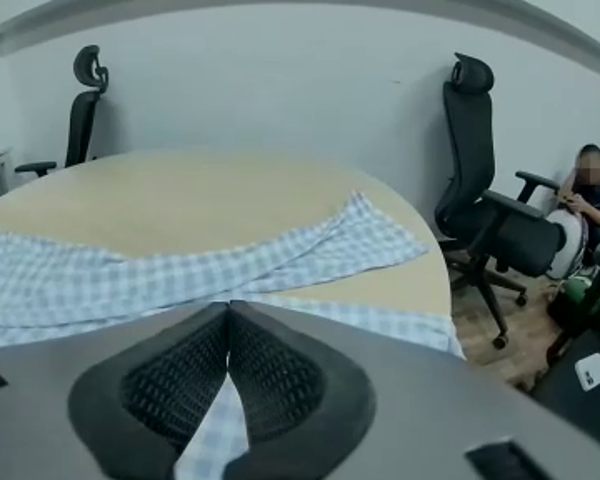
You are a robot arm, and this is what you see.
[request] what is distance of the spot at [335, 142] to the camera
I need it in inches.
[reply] about 46.0 in
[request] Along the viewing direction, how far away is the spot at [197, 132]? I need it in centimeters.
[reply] about 104.7 cm
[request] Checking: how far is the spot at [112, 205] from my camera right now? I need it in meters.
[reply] about 0.406 m
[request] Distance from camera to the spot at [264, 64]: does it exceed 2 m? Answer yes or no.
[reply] no
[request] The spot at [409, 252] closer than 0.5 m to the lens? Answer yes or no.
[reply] yes
